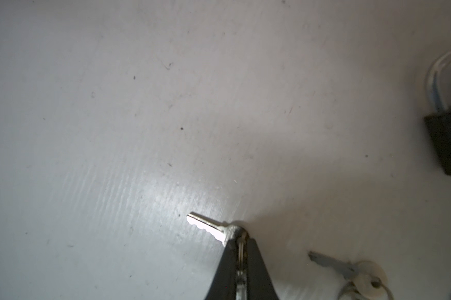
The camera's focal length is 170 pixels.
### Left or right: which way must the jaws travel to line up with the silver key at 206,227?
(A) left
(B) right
(A) left

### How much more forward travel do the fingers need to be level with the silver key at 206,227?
13 millimetres

